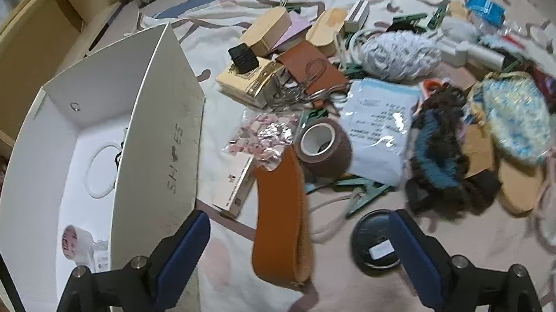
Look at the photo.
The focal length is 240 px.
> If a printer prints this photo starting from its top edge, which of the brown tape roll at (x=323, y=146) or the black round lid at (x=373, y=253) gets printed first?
the brown tape roll
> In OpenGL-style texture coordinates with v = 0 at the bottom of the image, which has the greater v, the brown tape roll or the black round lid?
the brown tape roll
